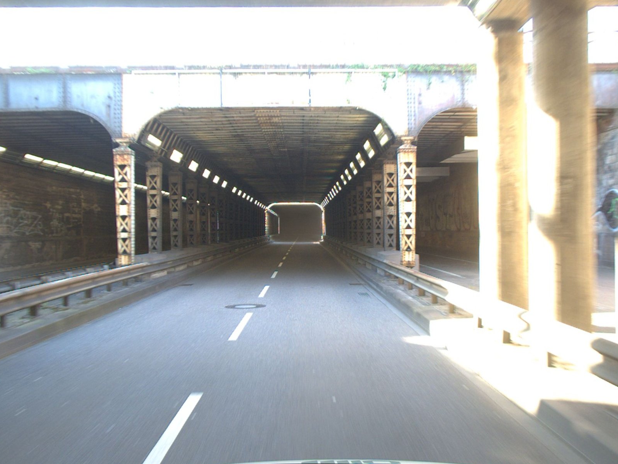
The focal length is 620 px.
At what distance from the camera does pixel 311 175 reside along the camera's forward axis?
39.0 metres

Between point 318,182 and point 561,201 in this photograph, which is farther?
point 318,182

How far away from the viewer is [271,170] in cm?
3512

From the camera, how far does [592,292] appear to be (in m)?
6.65

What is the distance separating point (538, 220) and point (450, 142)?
58.5 feet

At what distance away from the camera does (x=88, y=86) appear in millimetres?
17282

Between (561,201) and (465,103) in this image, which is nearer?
(561,201)

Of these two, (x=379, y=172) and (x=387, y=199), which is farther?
(x=379, y=172)

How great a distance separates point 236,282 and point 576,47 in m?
14.4

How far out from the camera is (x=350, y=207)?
1492 inches

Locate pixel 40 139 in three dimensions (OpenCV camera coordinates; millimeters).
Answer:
(-9177, -3030, 21444)

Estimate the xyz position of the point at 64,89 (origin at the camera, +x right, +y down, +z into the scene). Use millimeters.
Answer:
(-6727, -3740, 17244)

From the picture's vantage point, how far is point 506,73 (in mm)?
8659

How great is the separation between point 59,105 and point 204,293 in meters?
6.40

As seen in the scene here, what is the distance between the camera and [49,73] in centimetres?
1724

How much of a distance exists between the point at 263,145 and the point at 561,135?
61.5ft

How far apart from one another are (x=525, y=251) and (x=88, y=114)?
1298 centimetres

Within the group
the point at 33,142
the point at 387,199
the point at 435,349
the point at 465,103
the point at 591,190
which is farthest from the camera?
the point at 33,142

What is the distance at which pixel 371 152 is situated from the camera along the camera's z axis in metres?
22.3

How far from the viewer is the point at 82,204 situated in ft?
102

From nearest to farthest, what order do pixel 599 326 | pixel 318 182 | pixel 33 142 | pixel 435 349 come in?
pixel 599 326
pixel 435 349
pixel 33 142
pixel 318 182

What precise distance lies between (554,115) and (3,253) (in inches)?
829

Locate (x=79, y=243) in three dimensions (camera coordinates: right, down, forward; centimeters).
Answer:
(-1108, 54, 3035)
